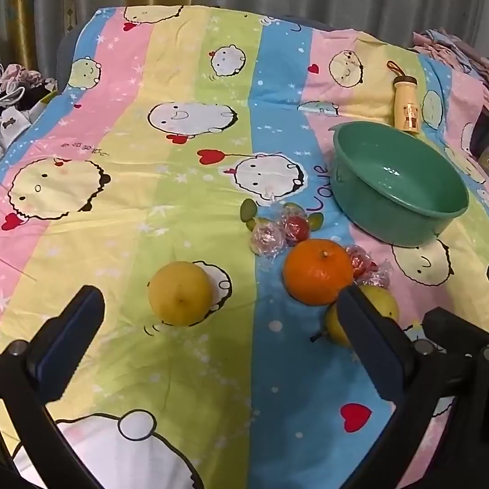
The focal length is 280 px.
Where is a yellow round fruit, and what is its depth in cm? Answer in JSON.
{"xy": [181, 289], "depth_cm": 19.4}
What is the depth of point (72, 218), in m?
0.297
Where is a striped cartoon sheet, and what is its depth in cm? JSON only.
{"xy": [183, 112], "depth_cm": 51.5}
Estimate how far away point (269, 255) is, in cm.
26.8
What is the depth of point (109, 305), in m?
0.225
